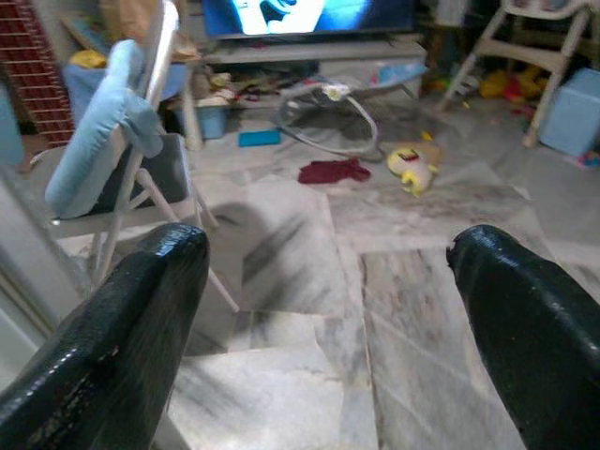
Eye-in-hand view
the folding chair seen at (121, 131) depth (from camera) = 64.3 cm
sensor-to-point at (440, 386) distance = 88.4 cm
the point at (551, 271) distance from lens = 7.3 cm
the point at (323, 249) z-depth = 125.3 cm
